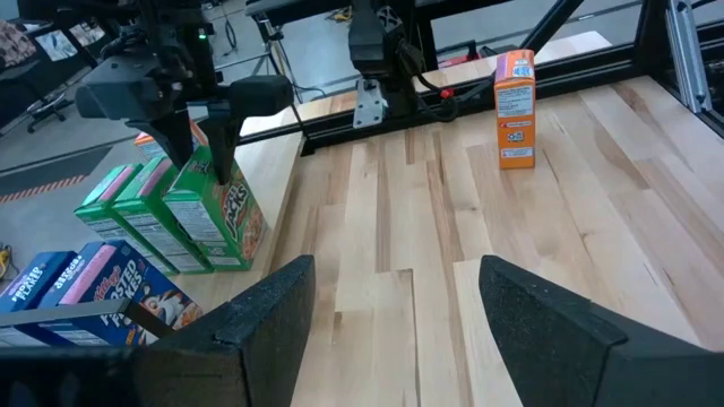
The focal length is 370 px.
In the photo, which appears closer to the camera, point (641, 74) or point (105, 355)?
point (105, 355)

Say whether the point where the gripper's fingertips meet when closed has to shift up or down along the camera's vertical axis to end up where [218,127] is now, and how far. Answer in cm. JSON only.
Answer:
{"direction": "up", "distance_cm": 8.9}

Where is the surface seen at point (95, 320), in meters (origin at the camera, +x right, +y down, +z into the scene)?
(-0.206, 0.087, 0.278)

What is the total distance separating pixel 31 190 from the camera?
2962 millimetres

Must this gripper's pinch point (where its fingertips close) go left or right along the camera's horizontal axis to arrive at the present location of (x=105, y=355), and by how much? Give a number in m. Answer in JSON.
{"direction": "left", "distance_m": 0.035}

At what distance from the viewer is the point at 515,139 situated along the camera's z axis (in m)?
0.440

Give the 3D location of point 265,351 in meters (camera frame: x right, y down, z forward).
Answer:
(-0.019, 0.027, 0.068)

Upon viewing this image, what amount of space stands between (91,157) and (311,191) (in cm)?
342.2

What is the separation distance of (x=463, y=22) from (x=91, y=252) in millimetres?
3208

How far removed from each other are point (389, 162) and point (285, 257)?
0.209 m

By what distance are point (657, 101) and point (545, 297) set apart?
1.853 ft

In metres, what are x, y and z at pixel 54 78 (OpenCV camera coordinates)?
(-3.630, -1.501, 4.239)

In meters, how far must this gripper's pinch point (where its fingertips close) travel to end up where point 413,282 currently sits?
0.295

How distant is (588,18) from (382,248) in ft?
9.239

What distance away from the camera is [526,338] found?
0.080 meters

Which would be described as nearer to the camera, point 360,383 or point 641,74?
point 360,383

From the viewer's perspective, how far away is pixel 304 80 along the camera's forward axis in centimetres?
299.0

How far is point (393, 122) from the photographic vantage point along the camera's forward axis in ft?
1.979

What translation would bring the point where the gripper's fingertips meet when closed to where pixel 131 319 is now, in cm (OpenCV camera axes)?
(-16.2, 5.4, 12.7)

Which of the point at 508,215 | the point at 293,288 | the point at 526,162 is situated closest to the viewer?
the point at 293,288

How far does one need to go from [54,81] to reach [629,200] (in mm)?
5677

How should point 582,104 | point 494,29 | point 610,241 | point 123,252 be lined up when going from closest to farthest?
point 123,252, point 610,241, point 582,104, point 494,29

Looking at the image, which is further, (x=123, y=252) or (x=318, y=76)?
(x=318, y=76)

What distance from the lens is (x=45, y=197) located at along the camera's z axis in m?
2.801

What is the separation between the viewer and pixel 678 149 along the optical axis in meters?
0.417

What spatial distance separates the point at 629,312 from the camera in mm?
311

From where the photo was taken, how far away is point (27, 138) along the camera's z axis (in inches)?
155.76
